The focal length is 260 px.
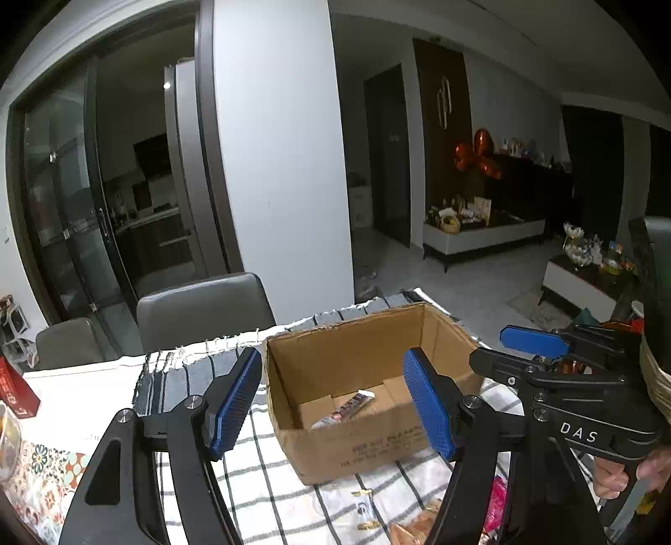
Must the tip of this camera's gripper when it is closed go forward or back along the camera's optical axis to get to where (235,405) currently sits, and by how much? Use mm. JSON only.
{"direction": "back", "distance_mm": 44}

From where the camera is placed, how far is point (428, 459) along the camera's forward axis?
277mm

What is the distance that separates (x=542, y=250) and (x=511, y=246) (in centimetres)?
55.5

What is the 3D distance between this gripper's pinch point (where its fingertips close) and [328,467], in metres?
0.199

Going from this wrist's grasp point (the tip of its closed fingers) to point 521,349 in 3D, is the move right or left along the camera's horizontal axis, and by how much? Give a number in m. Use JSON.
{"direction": "right", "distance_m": 0.145}

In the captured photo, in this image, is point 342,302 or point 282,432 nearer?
point 282,432

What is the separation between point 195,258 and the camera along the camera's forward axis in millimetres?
1423

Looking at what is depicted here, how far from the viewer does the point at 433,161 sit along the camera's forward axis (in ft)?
6.989

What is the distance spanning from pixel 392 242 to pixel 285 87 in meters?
2.348

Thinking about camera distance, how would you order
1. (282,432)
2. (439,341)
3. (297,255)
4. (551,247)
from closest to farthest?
(282,432) → (439,341) → (297,255) → (551,247)

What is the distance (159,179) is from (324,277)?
2919 millimetres

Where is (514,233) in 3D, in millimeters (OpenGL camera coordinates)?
(2074, 587, -2368)

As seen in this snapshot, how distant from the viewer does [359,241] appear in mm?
3136

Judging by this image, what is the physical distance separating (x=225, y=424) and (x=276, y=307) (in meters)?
1.412

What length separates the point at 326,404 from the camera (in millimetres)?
373

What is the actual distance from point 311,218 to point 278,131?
481 mm

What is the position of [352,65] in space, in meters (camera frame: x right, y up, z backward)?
(0.266, 2.839, -2.429)

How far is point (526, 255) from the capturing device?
7.929ft

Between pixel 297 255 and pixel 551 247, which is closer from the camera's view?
pixel 297 255

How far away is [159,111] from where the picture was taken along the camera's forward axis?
83.13 inches

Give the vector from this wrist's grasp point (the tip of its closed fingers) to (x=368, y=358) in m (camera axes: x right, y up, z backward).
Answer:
(0.053, -0.073, -0.238)

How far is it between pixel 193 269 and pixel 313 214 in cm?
214.0

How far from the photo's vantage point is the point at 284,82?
91.9cm

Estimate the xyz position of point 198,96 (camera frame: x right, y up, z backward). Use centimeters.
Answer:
(-63.6, 89.5, -85.5)

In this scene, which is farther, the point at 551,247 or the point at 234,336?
the point at 551,247

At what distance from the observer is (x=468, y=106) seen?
1934 millimetres

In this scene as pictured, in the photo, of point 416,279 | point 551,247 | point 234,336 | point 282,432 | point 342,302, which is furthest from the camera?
point 551,247
